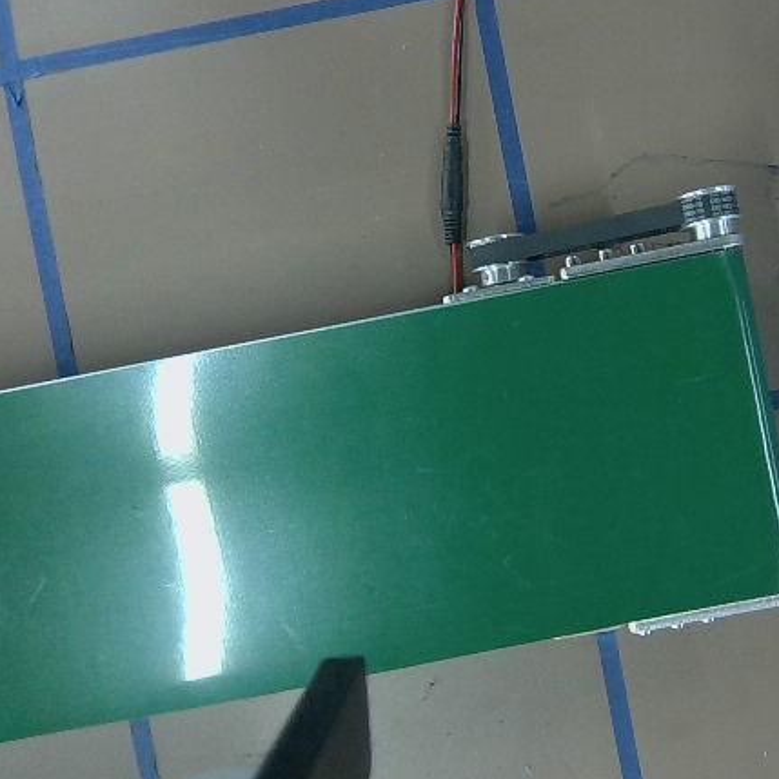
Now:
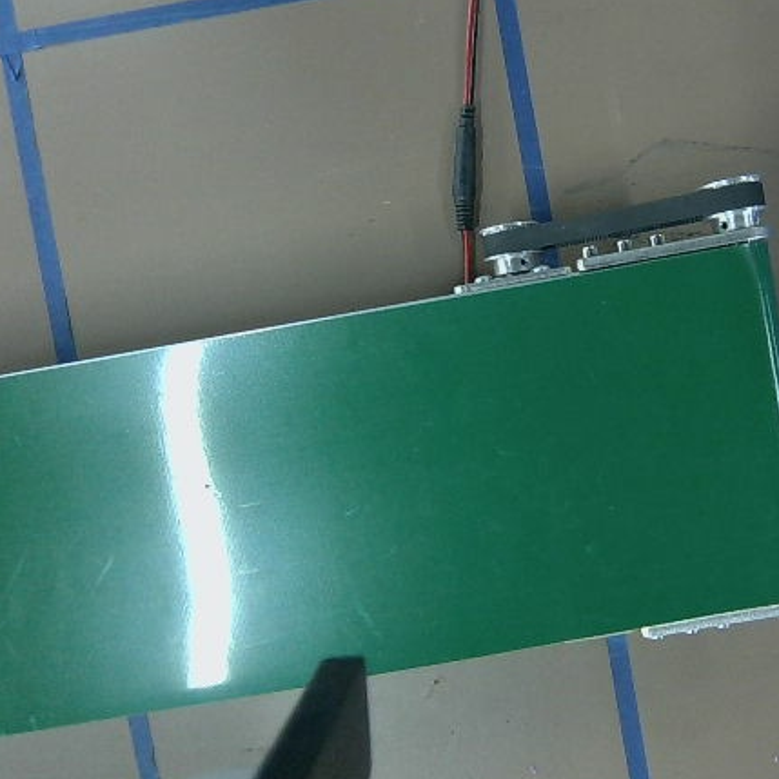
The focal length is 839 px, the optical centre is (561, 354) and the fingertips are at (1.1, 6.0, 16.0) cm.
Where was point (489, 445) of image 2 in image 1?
[477, 450]
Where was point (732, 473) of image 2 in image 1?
[713, 472]
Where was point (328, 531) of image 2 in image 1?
[320, 536]
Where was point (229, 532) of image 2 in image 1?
[222, 539]
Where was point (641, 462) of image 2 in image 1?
[625, 463]
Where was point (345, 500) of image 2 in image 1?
[336, 505]
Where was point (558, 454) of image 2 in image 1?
[544, 457]
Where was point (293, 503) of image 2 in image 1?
[285, 509]
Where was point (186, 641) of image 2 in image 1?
[180, 647]
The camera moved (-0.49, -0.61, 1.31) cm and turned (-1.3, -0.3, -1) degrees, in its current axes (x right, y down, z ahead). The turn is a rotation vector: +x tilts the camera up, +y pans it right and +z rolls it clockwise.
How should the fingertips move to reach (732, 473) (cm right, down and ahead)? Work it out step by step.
Same point in image 1: (713, 472)
Lens distortion: small
With the camera's turn undone = (713, 472) rotated by (1.3, 0.3, 1) degrees = (715, 455)
Shift in y = 455 - 473 = -18 px
Pixels from centre = 455 - 354 = 101 px
Depth = (focal length * move down - pixels from centre * move ahead) / shift = (839 * (-0.61) - 101 * 1.31) / (-18) = (-511.79 - 132.31) / (-18) = -644.1 / (-18) = 35.8 cm
Right of the camera = (x - centre x) * depth / focal length = (732 - 561) * 35.8 / 839 = 7.3 cm
Down from the camera = (y - centre y) * depth / focal length = (473 - 354) * 35.8 / 839 = 5.1 cm
From the fingertips = (right, down, depth) - fingertips = (7.3, 5.1, 35.8) - (1.1, 6.0, 16.0) = (6.2, -0.9, 19.8) cm
Between the fingers? no
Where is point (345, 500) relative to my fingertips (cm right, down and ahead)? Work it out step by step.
Same point in image 1: (336, 505)
Lens distortion: small
With the camera's turn undone = (336, 505) rotated by (1.3, 0.3, 1) degrees = (339, 481)
Shift in y = 481 - 500 = -19 px
Pixels from centre = 481 - 354 = 127 px
Depth = (focal length * move down - pixels from centre * move ahead) / shift = (839 * (-0.61) - 127 * 1.31) / (-19) = (-511.79 - 166.37) / (-19) = -678.16 / (-19) = 35.7 cm
Right of the camera = (x - centre x) * depth / focal length = (345 - 561) * 35.7 / 839 = -9.2 cm
Down from the camera = (y - centre y) * depth / focal length = (500 - 354) * 35.7 / 839 = 6.2 cm
From the fingertips = (right, down, depth) - fingertips = (-9.2, 6.2, 35.7) - (1.1, 6.0, 16.0) = (-10.3, 0.2, 19.7) cm
Between the fingers? no
